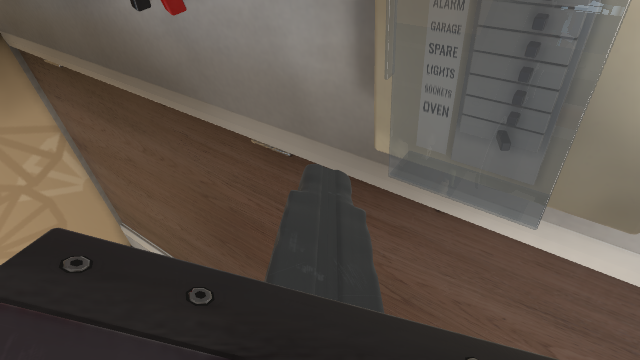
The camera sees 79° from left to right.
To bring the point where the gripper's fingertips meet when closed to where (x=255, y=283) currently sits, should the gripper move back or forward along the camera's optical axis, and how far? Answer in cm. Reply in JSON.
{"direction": "back", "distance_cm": 11.2}

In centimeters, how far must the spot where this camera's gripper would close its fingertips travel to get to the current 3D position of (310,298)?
11.3

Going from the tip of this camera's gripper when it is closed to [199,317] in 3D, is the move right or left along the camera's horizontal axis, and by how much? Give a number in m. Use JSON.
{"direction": "left", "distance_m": 0.020}

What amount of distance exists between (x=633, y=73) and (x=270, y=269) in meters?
0.275

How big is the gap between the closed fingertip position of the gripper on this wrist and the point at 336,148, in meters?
0.390

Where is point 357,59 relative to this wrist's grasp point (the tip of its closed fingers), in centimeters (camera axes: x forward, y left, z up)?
(27.3, -4.3, 14.6)

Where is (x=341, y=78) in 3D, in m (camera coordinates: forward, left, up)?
(0.489, -0.027, 0.127)

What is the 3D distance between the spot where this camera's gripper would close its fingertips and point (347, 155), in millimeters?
384

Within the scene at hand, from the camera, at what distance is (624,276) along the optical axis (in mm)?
419

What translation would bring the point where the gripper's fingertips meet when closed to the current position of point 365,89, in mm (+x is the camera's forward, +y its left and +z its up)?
(291, -55, 115)

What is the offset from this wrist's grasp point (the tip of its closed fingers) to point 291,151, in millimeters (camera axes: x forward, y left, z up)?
(460, 48, 52)

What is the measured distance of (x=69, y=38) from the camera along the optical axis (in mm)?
894

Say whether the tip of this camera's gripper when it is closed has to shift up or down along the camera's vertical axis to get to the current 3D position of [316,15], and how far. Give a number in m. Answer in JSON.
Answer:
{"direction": "up", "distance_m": 0.197}

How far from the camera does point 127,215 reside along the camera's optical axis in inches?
62.34

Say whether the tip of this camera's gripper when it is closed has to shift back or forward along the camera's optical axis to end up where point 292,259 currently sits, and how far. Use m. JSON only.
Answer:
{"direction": "back", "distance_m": 0.083}

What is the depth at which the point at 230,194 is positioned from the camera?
2.974ft

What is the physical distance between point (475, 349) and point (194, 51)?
658mm

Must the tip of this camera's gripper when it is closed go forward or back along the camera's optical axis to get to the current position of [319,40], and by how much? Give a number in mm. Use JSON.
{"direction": "forward", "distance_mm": 289}

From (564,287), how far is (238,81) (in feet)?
1.765

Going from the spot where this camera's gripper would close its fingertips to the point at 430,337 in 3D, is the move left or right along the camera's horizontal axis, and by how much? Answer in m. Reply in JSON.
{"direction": "right", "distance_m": 0.020}
